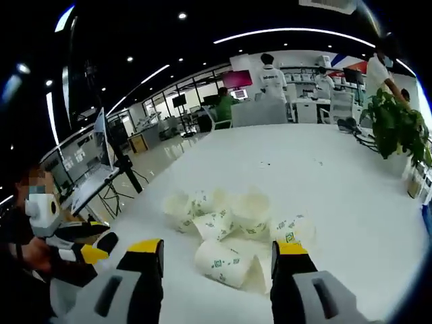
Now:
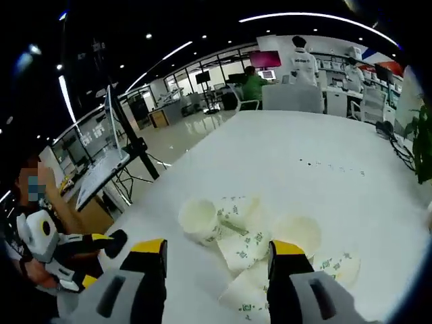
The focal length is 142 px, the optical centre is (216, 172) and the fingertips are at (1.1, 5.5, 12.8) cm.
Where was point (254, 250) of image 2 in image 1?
[220, 222]
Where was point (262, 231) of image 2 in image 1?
[225, 209]
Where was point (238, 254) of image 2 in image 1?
[207, 225]
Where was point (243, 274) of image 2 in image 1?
[212, 238]
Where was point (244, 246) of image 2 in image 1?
[211, 219]
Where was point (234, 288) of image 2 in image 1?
[206, 248]
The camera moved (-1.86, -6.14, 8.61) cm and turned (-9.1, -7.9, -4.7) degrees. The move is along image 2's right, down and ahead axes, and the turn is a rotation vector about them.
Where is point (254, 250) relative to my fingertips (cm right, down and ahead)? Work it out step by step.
Same point in image 1: (220, 222)
Lens distortion: too large to triangulate
Estimated depth ≈ 18.6 cm
Right of the camera ≈ 5.6 cm
Down from the camera ≈ 11.8 cm
Offset = (right, down, depth) - fingertips = (5.6, 11.8, 18.6) - (1.1, 5.5, 12.8) = (4.5, 6.3, 5.8) cm
If I closed now, would that point be between the fingertips? no
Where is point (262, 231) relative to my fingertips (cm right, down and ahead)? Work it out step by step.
Same point in image 1: (225, 209)
Lens distortion: too large to triangulate
Estimated depth ≈ 21.0 cm
Right of the camera ≈ 7.4 cm
Down from the camera ≈ 9.5 cm
Offset = (right, down, depth) - fingertips = (7.4, 9.5, 21.0) - (1.1, 5.5, 12.8) = (6.3, 4.0, 8.2) cm
If I closed now, would that point be between the fingertips? no
